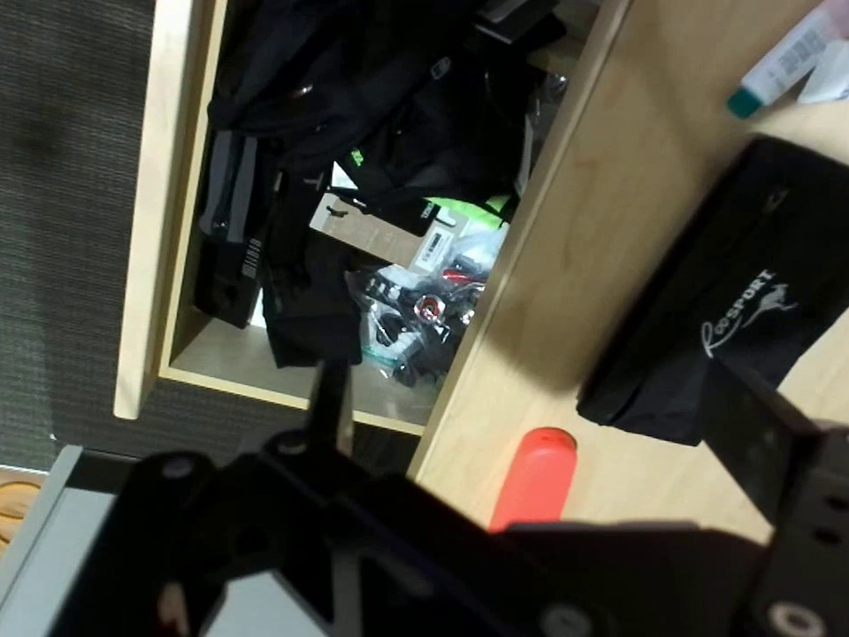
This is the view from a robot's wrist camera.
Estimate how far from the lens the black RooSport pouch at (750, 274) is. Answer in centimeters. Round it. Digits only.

31

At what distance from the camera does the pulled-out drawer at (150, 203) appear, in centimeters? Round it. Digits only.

41

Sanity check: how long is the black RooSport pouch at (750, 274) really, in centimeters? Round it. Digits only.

16

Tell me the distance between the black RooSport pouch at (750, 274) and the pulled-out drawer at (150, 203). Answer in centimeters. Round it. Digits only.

35

